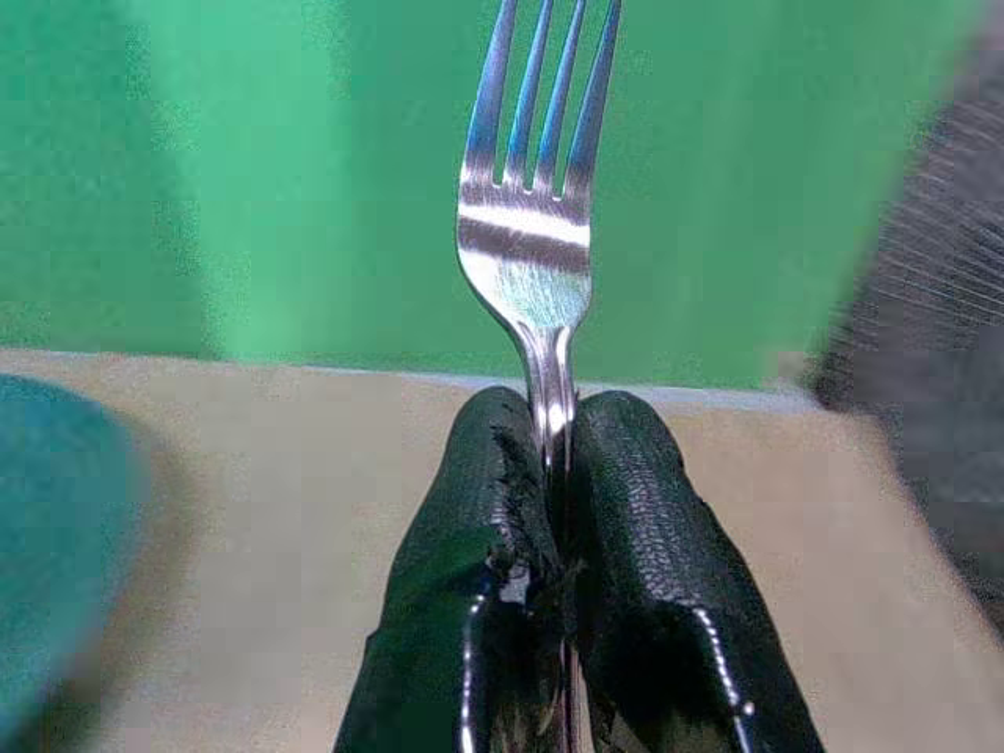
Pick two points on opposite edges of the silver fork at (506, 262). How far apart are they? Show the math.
True size ≈ 2.3 cm
Endpoints: (460, 258), (588, 271)
Size in the image = √((588 − 460)² + (271 − 258)²) = 129 px
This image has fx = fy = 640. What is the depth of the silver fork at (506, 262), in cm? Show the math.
Depth = focal length × true size / size in the image = 640 × 2.3 / 129 = 11.4 cm
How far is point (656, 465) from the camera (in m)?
0.073
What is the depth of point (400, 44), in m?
0.279
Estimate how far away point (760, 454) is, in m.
0.331
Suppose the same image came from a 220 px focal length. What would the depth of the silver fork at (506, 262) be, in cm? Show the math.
Depth = focal length × true size / size in the image = 220 × 2.3 / 129 = 3.9 cm
